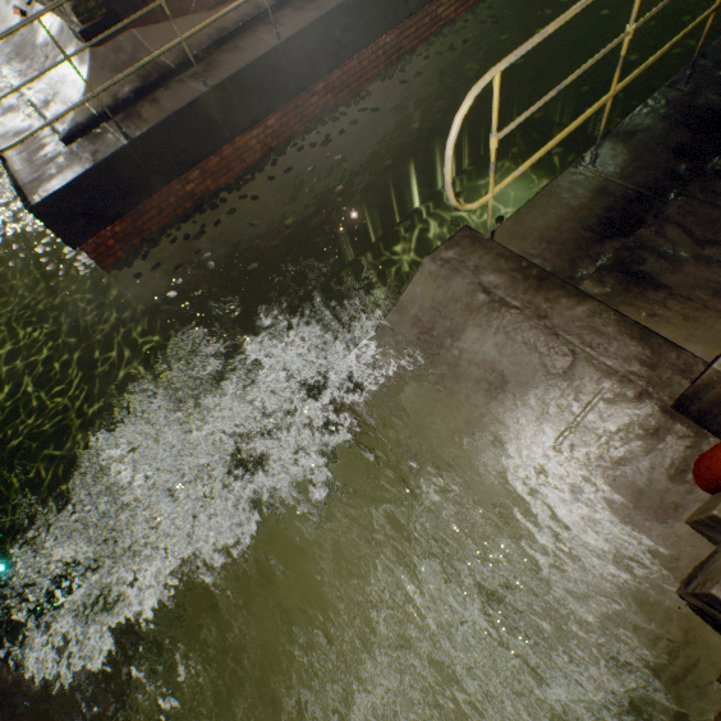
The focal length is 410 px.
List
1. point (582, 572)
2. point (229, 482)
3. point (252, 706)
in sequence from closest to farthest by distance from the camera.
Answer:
point (582, 572) → point (252, 706) → point (229, 482)

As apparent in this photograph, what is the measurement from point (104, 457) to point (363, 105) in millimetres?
9326

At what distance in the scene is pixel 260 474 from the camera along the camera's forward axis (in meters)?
4.02

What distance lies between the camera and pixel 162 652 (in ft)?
7.91

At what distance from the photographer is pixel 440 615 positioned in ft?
7.37

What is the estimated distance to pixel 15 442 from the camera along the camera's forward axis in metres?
10.4

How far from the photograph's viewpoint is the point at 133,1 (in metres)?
6.39

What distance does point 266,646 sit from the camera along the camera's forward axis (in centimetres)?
246

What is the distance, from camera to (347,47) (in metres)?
6.49

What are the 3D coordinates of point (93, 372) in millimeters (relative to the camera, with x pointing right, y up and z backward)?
(-6943, -347, -10893)

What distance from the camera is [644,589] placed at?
1.95 meters

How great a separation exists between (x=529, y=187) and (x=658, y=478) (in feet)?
32.3

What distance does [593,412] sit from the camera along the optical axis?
2.24 metres

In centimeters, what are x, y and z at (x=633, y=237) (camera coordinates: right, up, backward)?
(191, 85, -283)

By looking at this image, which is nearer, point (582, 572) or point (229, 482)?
point (582, 572)

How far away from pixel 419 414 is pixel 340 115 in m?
6.06

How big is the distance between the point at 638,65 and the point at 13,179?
10.8 meters

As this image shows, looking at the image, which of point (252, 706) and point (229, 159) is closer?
point (252, 706)

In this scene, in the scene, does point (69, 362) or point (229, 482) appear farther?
point (69, 362)

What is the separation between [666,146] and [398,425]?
317cm

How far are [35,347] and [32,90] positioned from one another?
7.93 m

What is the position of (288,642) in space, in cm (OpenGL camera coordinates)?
(-44, -172, -243)

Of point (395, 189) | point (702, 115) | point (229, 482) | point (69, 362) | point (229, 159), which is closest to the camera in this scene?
point (702, 115)
